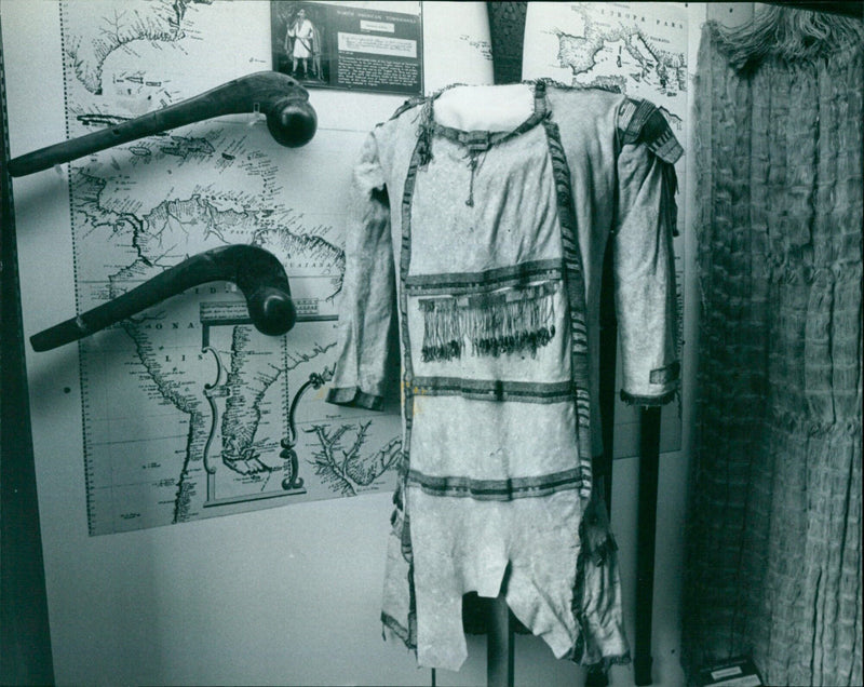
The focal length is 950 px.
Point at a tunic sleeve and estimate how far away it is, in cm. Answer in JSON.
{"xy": [646, 255], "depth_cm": 175.0}
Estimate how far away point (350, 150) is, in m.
1.938
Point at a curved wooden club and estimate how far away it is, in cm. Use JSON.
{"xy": [197, 108], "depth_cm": 176.3}
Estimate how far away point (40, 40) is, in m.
1.691
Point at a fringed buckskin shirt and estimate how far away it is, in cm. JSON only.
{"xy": [505, 346], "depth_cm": 170.4}
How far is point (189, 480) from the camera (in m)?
1.877
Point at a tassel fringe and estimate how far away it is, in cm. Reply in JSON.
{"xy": [488, 323], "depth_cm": 170.6}
